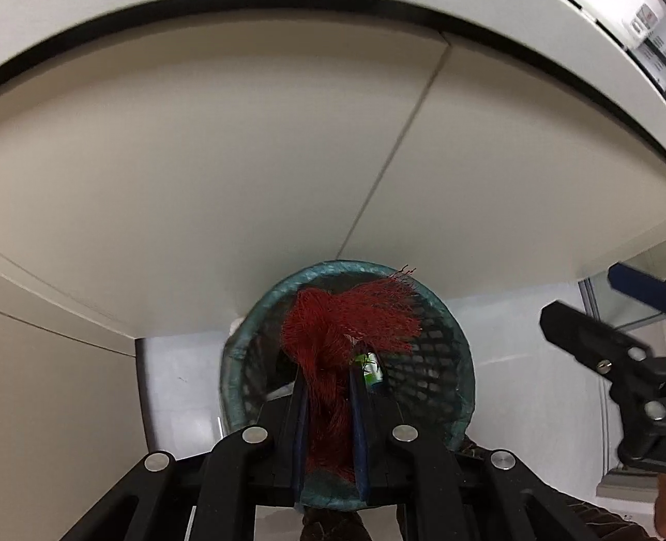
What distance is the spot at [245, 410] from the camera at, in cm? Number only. 29.3
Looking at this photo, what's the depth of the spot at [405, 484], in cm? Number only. 5.9
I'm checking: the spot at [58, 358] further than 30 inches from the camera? no
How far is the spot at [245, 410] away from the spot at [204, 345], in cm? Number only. 48.5
